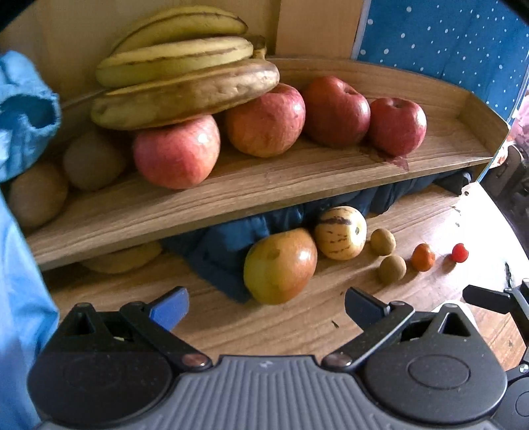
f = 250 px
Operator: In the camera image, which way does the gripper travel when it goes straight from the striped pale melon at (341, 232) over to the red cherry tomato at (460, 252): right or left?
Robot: right
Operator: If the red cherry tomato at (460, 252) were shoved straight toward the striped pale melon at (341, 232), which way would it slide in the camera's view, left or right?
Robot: left
